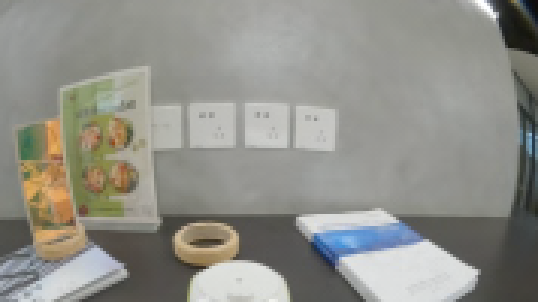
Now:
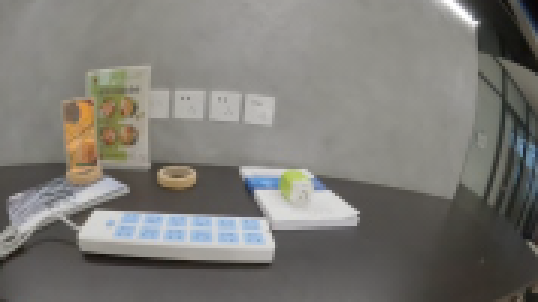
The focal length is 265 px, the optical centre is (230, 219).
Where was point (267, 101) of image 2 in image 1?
[326, 115]
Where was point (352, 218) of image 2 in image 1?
[472, 281]
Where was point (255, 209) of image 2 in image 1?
[351, 294]
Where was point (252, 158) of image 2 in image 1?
[310, 201]
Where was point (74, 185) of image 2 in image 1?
[44, 261]
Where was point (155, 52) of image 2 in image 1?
[157, 52]
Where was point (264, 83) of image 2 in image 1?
[319, 89]
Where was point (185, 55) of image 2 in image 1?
[202, 53]
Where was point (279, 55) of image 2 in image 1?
[334, 51]
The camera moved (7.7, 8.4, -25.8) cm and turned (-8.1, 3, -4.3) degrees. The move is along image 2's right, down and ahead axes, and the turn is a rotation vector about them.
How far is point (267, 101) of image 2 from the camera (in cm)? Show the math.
In image 1: (326, 115)
Lens distortion: too large to triangulate
Depth ≈ 71.3 cm
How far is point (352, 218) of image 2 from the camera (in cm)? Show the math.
In image 1: (472, 281)
Lens distortion: too large to triangulate
Depth ≈ 54.9 cm
